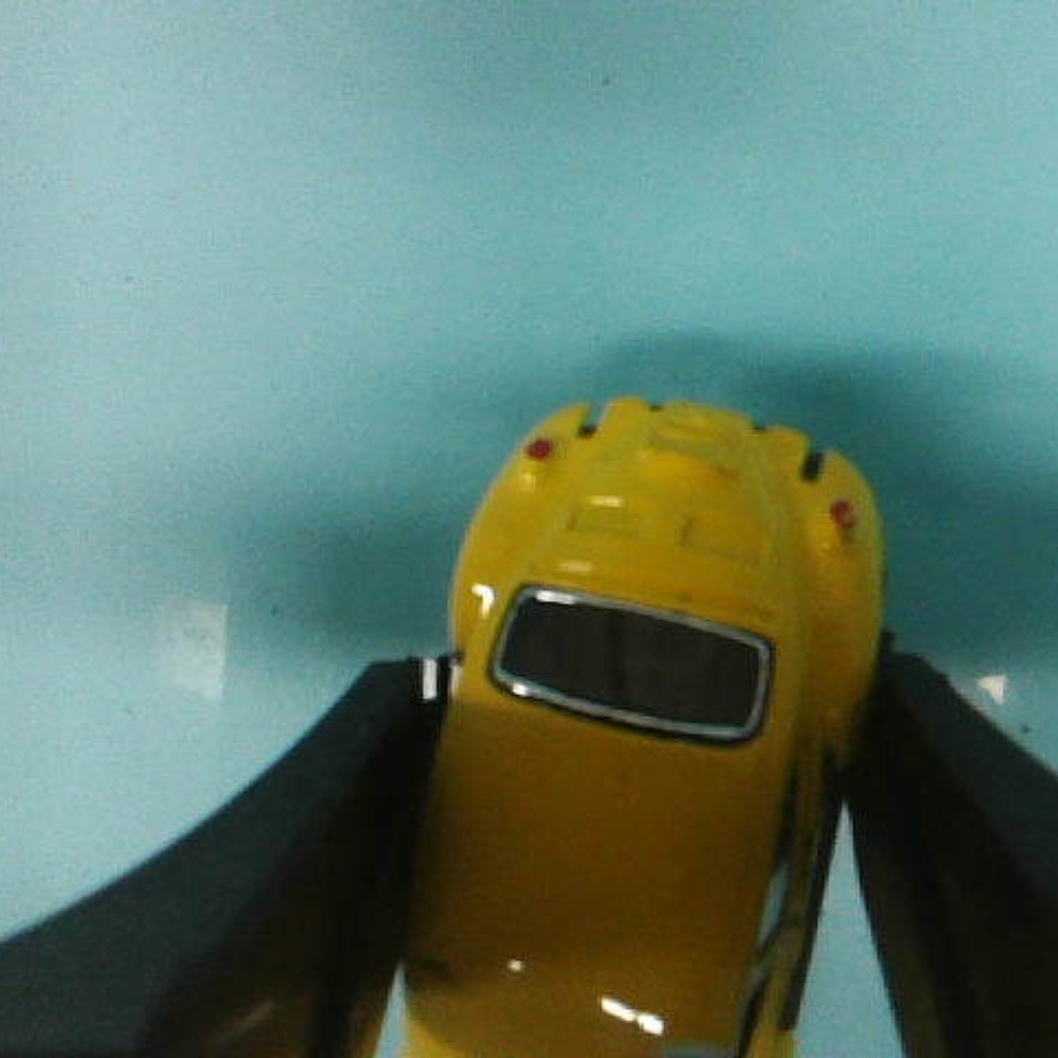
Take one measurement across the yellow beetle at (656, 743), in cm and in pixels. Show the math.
Physical span ≈ 4.1 cm
Endpoints: (447, 715), (840, 768)
Span in the image = √((840 - 447)² + (768 - 715)²) = 397 px
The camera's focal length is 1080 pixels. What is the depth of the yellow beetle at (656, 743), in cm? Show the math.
Depth = focal length × physical span / span in the image = 1080 × 4.1 / 397 = 11.2 cm
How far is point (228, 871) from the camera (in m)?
0.08
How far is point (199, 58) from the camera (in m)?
0.16
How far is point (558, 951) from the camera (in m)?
0.10
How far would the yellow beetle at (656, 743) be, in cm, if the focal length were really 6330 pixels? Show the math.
Depth = focal length × physical span / span in the image = 6330 × 4.1 / 397 = 65.4 cm
